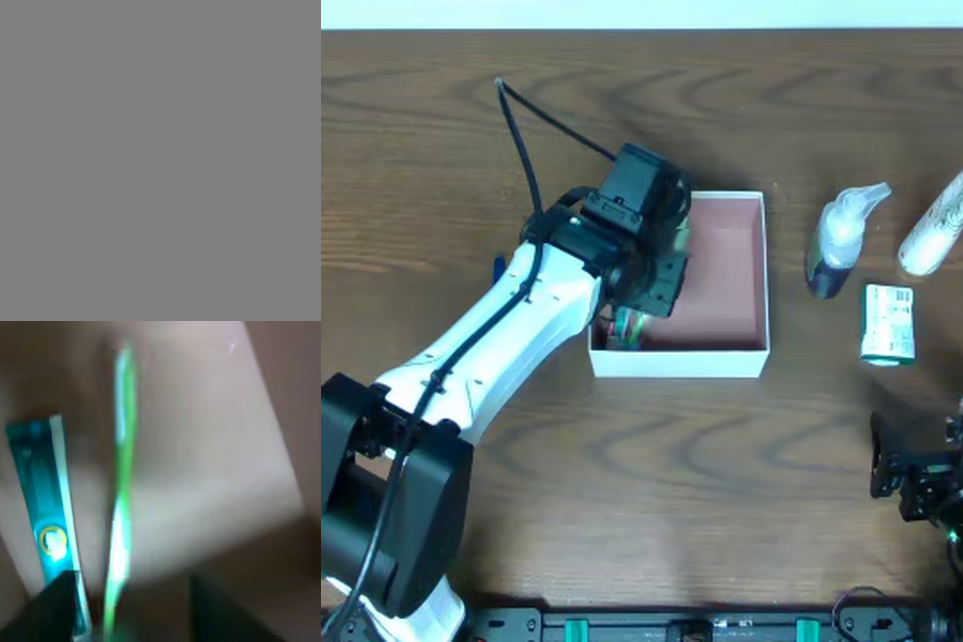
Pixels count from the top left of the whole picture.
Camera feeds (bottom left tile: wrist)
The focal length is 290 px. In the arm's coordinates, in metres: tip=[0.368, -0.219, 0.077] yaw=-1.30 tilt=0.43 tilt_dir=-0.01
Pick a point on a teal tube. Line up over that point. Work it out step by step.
Teal tube: pixel (43, 500)
Where the gripper would land: (107, 531)
Gap right in the picture ≈ -0.036 m
Gap up in the picture ≈ 0.020 m
Picture right, in the arm's axes = (cos(yaw), sin(yaw)) = (cos(-1.30), sin(-1.30)) = (0.267, -0.964)
Picture up, in the arm's axes = (-sin(yaw), cos(yaw)) = (0.964, 0.267)
Move = gap right * picture right + gap up * picture up = -0.036 * (0.267, -0.964) + 0.020 * (0.964, 0.267) = (0.010, 0.040) m
New position = tip + move = (0.368, -0.219) + (0.010, 0.040) = (0.378, -0.179) m
Length of the move = sqrt(0.010^2 + 0.040^2) = 0.041 m
Already lined up (within 0.02 m)? 0.041 >= 0.02, so no
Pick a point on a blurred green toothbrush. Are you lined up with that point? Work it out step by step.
Blurred green toothbrush: pixel (123, 473)
Where the gripper would land: (107, 531)
Gap right in the picture ≈ 0.010 m
Gap up in the picture ≈ 0.036 m
Picture right, in the arm's axes = (cos(yaw), sin(yaw)) = (cos(-1.30), sin(-1.30)) = (0.267, -0.964)
Picture up, in the arm's axes = (-sin(yaw), cos(yaw)) = (0.964, 0.267)
Move = gap right * picture right + gap up * picture up = 0.010 * (0.267, -0.964) + 0.036 * (0.964, 0.267) = (0.037, 0.000) m
New position = tip + move = (0.368, -0.219) + (0.037, 0.000) = (0.405, -0.219) m
Length of the move = sqrt(0.037^2 + 0.000^2) = 0.037 m
Lined up (within 0.02 m)? 0.037 >= 0.02, so no
